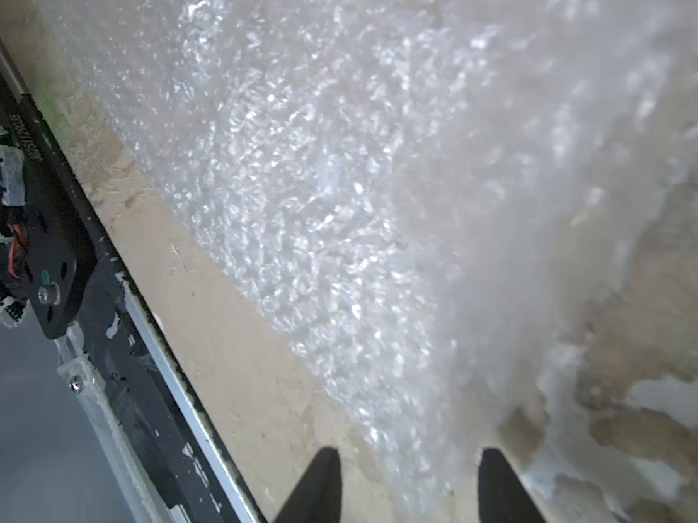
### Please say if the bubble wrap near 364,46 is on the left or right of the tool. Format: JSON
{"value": "left"}

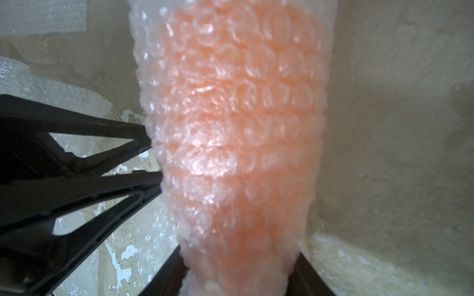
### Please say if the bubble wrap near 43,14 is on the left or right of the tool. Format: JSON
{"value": "left"}

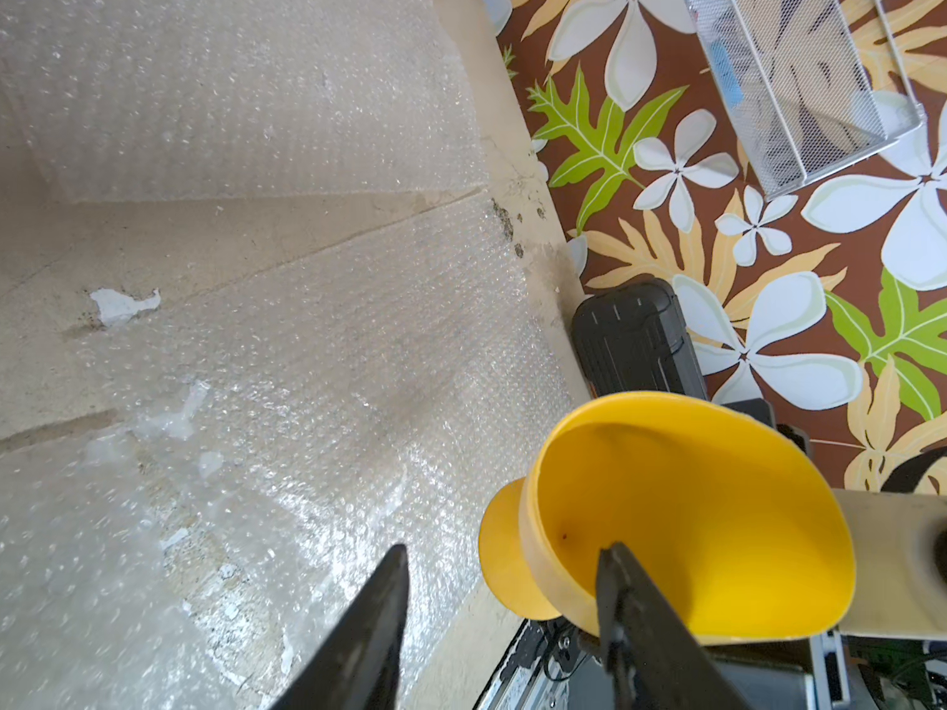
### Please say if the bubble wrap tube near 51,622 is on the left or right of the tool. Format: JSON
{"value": "left"}

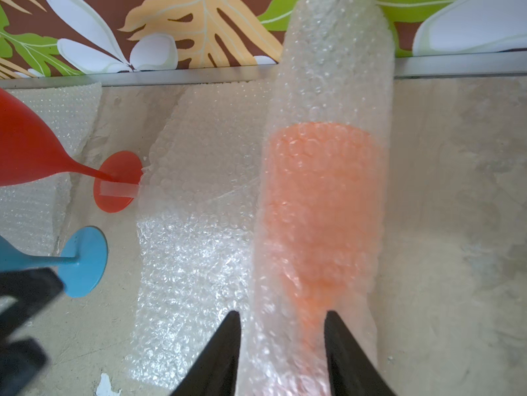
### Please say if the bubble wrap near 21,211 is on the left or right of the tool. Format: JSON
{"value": "left"}

